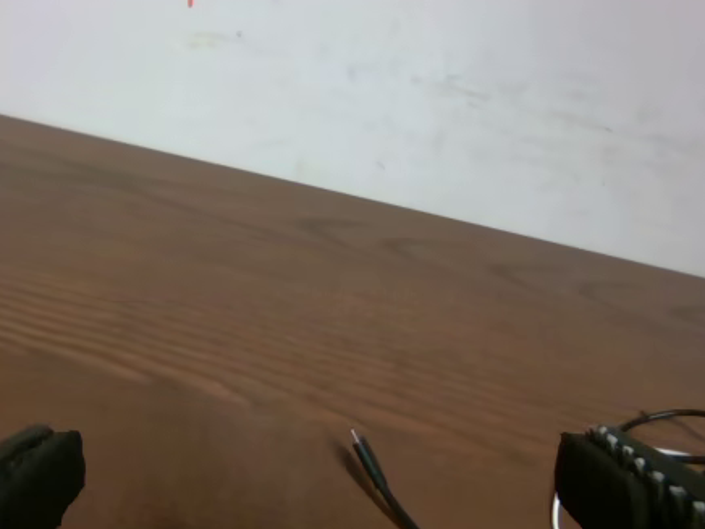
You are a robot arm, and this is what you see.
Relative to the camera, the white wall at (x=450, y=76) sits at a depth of 0.535 m.
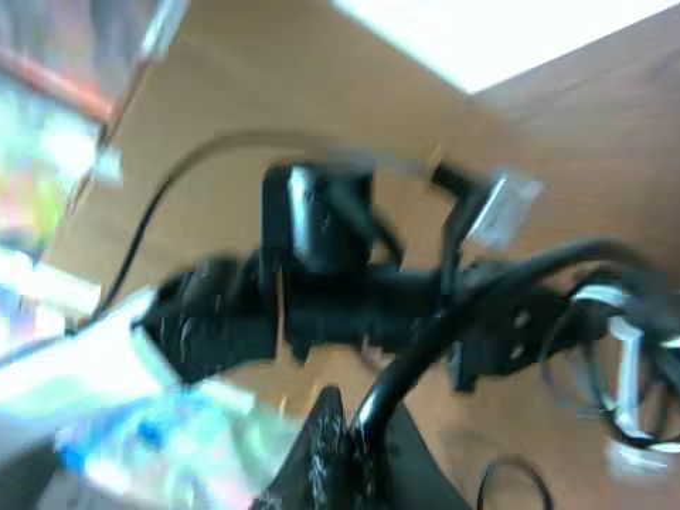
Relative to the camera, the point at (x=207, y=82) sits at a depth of 0.853 m.
